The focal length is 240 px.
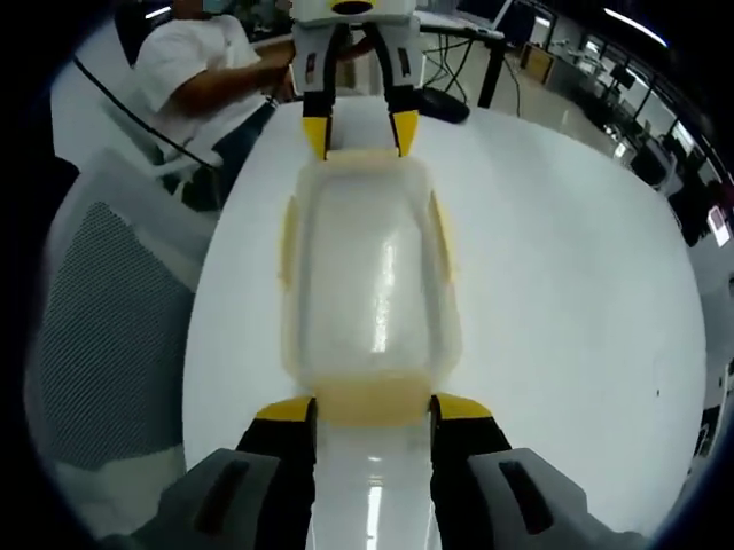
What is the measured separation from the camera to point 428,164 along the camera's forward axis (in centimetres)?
24.5

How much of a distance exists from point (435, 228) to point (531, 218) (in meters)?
0.123

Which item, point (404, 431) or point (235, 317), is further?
point (235, 317)

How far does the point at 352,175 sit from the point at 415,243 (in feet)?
0.323

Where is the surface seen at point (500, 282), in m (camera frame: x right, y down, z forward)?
(0.113, 0.000, 0.192)

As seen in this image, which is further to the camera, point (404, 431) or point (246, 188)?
point (246, 188)

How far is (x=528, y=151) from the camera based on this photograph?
0.270 m

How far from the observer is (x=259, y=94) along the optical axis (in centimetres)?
46.4

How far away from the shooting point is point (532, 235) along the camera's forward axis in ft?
0.691

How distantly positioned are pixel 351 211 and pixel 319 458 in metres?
0.211

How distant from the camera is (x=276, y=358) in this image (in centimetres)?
17.1

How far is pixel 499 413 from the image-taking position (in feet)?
0.495

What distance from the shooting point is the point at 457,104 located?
270mm

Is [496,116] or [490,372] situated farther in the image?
[496,116]

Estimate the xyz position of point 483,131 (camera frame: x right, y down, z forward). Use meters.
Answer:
(0.167, -0.226, 0.282)

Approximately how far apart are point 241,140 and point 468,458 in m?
0.627

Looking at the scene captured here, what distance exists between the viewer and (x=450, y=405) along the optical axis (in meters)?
0.094

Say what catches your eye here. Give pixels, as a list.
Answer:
- seated person (201, 63)
